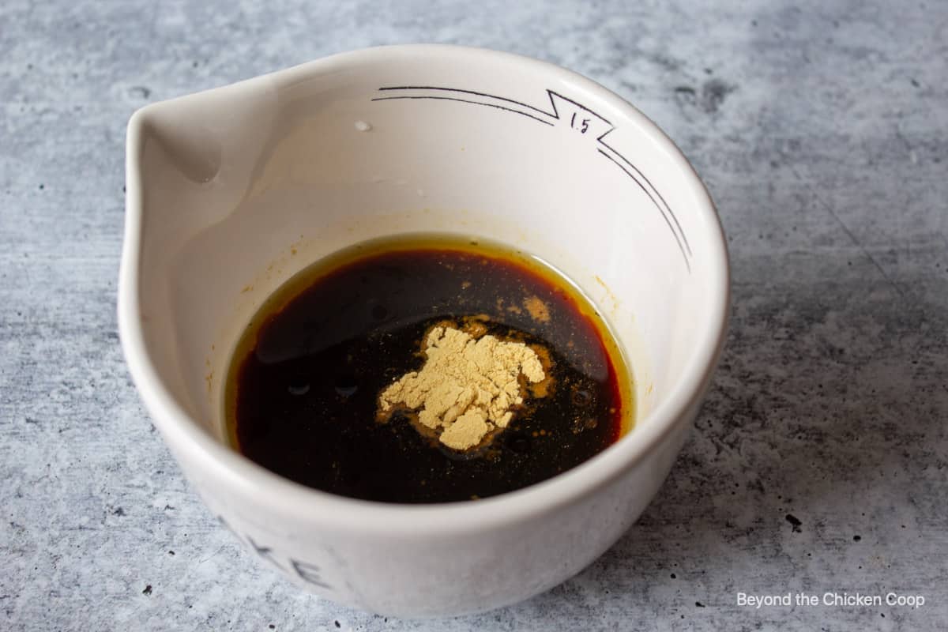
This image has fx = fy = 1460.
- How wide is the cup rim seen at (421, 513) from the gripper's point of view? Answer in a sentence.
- I'd say 10.6 centimetres.
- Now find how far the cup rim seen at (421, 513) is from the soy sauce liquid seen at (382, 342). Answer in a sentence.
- That's roughly 9.1 centimetres.
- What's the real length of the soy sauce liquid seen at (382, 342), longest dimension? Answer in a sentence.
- I'd guess 8.9 centimetres.
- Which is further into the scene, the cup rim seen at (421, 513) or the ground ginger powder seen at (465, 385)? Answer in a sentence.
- The ground ginger powder is farther.
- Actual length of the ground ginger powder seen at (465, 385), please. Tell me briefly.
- Somewhere around 3.7 centimetres.
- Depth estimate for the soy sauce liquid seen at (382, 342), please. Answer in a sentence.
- It's roughly 33.4 centimetres from the lens.
